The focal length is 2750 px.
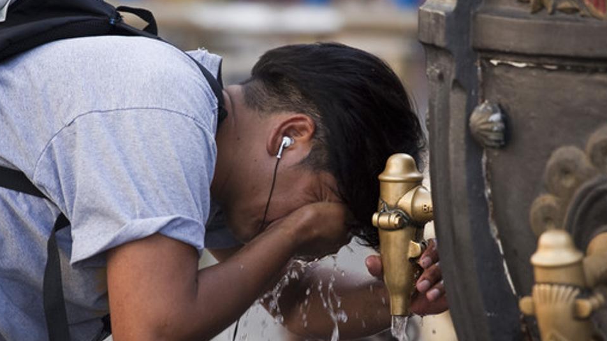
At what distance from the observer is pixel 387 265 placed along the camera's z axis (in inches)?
161

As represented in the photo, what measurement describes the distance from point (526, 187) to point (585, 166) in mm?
178

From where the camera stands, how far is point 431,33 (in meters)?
3.56

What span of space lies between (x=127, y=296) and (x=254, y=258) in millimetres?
369

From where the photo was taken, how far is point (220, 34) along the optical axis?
19.9m

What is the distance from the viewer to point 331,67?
462 centimetres

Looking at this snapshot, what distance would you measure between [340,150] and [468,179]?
99 centimetres

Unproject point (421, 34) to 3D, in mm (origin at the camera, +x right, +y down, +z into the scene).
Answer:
(157, -181, 3652)

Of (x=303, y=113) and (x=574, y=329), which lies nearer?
(x=574, y=329)

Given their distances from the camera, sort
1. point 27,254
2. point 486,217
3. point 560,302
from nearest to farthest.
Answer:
1. point 560,302
2. point 486,217
3. point 27,254

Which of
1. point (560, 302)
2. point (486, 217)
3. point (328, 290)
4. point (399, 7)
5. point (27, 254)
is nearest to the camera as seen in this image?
point (560, 302)

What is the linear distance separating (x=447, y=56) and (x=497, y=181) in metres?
0.18

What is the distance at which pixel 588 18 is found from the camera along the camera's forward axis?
3162mm

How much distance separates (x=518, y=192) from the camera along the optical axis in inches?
134

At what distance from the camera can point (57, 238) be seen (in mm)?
4170

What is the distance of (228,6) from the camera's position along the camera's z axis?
68.9ft

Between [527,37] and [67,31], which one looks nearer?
[527,37]

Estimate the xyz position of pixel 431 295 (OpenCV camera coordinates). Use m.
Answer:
(0.20, 0.20, 4.30)

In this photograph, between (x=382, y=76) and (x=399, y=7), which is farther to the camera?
(x=399, y=7)

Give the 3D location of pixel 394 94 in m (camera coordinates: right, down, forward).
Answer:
(0.15, -0.13, 4.64)

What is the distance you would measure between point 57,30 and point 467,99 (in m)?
1.02

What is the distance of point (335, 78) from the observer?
4.56m

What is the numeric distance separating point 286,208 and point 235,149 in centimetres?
13
